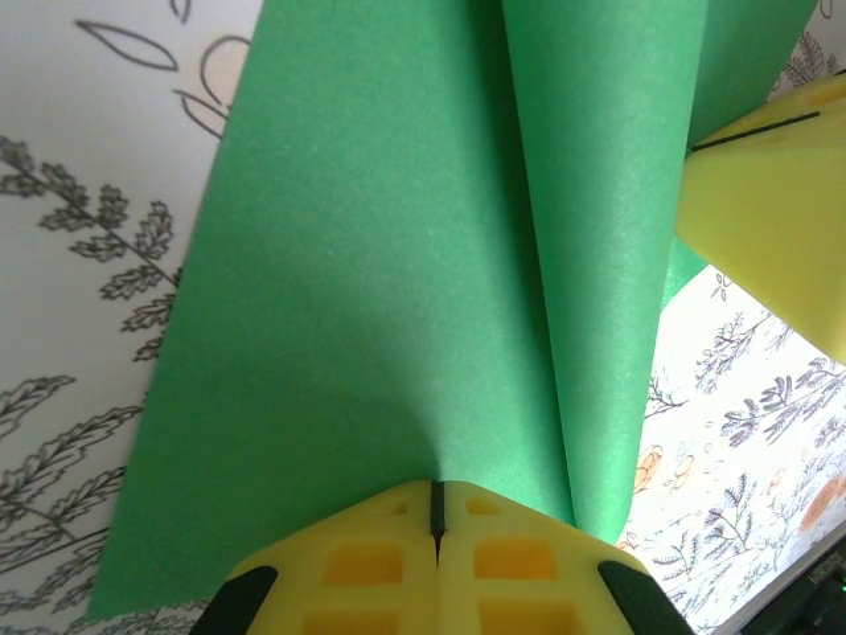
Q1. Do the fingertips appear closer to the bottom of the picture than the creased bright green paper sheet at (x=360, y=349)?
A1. Yes.

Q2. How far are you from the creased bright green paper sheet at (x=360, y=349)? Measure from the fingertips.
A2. 3.9cm.

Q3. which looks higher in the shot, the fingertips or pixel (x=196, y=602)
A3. The fingertips.

